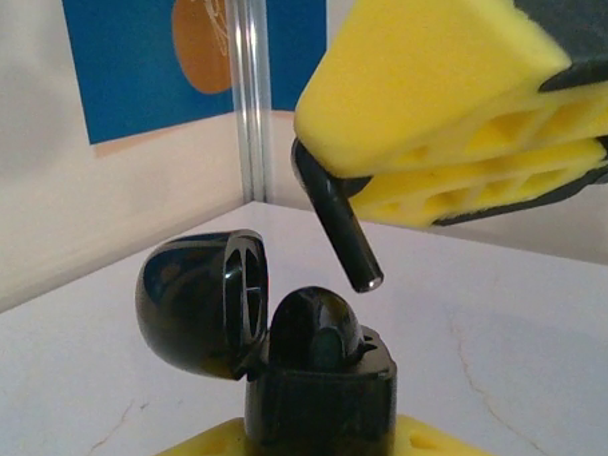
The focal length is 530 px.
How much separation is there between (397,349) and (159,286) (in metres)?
0.372

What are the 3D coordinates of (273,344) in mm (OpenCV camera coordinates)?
(-4, 16, 73)

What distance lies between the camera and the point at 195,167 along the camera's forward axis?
73.7 centimetres

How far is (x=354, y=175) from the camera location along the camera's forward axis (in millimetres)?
89

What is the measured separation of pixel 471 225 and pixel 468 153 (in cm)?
61.7

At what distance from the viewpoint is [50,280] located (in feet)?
1.880

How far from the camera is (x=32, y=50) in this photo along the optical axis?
0.527 meters

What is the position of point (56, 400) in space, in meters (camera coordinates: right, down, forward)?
(-0.179, 0.125, 0.374)

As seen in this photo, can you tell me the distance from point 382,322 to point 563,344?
147 millimetres

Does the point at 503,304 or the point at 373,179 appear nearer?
the point at 373,179

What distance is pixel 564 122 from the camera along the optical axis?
8.8 cm

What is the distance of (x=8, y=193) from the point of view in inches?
20.61

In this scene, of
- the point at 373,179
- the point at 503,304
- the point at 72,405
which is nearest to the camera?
the point at 373,179

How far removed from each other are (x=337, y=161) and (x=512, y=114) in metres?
0.028

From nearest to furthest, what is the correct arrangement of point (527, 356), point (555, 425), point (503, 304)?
point (555, 425), point (527, 356), point (503, 304)

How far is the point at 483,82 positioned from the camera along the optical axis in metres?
0.075

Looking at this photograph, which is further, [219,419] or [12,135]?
[12,135]

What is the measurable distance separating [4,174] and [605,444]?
55.5cm

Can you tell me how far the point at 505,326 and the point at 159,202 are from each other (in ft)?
1.483

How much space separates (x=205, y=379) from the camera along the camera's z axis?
0.391m

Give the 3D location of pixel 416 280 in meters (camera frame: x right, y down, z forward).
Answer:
(0.115, 0.053, 0.532)

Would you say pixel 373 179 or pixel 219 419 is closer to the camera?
pixel 373 179

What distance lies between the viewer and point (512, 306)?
1.559 ft
